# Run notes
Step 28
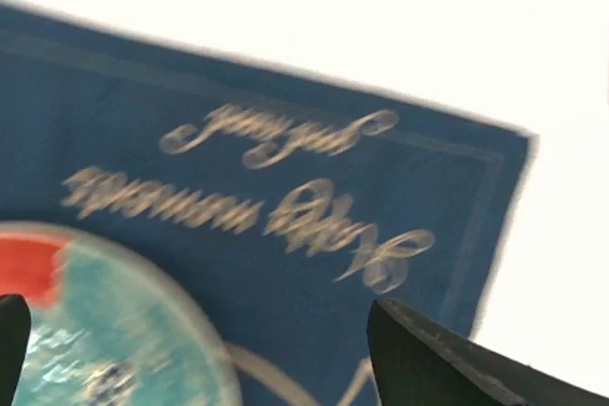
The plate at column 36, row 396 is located 18.4 centimeters from the end effector's fingertips.
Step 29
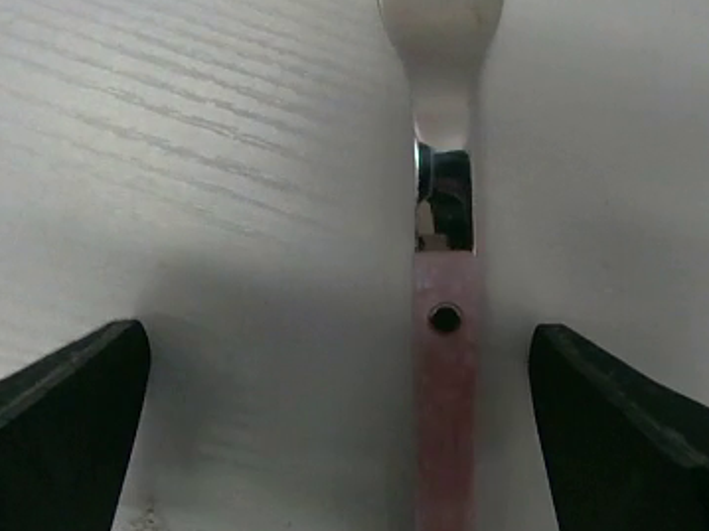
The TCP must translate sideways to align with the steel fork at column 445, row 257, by 2.0 centimeters right.
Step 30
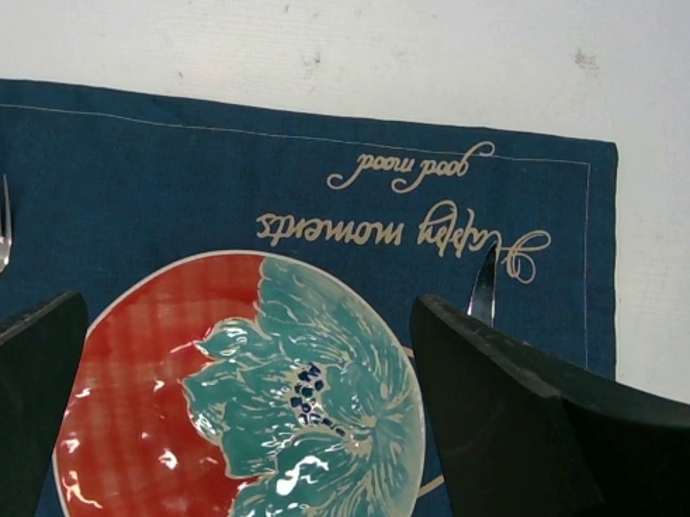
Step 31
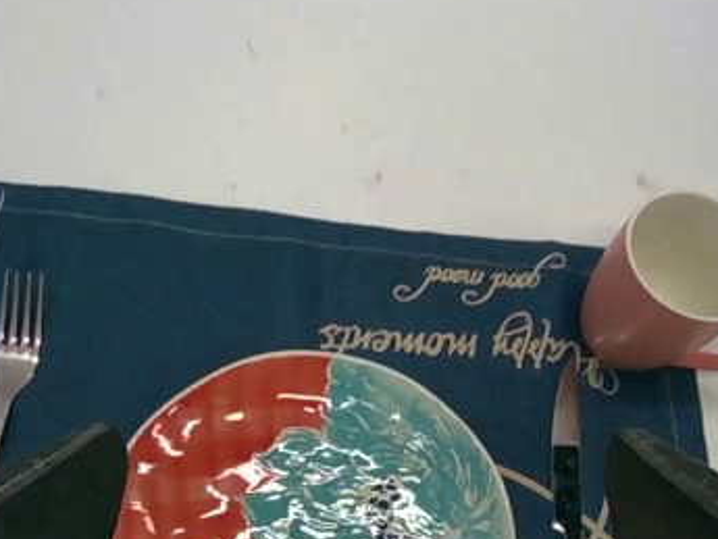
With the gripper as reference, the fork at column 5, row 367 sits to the left.
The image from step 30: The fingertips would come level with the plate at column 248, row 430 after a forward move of 4.0 centimeters.
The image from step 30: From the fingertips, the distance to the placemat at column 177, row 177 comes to 22.7 centimeters.
